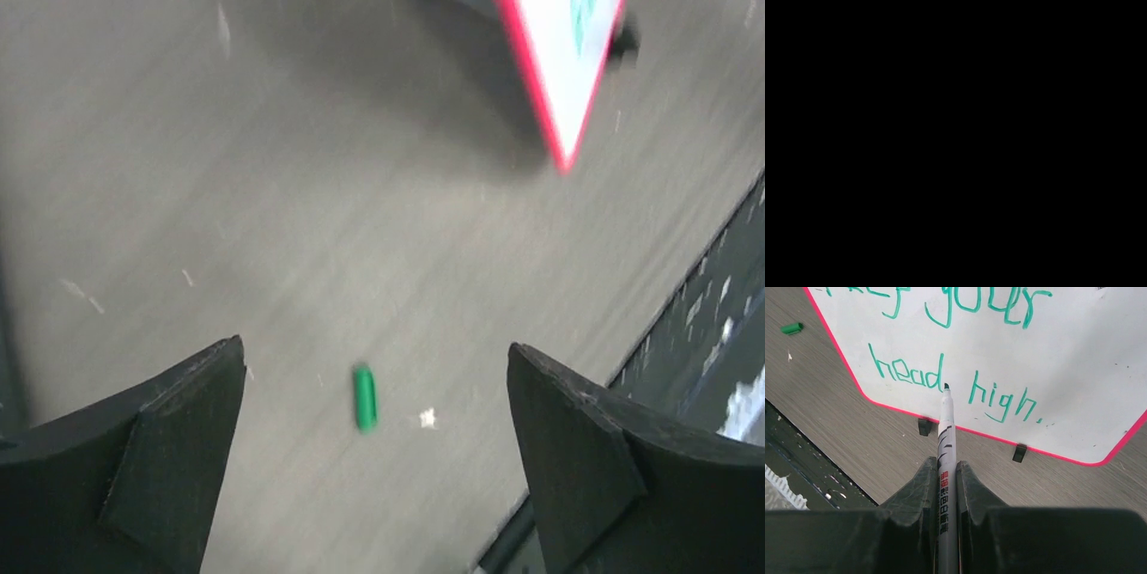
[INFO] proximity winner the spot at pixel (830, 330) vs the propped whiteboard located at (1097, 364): The propped whiteboard located at (1097, 364)
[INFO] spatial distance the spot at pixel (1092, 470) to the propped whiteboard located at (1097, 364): 187 mm
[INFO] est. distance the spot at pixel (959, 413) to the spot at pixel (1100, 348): 179 mm
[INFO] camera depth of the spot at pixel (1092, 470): 342 mm
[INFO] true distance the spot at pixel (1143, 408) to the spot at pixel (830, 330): 331 mm
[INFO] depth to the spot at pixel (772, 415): 491 mm
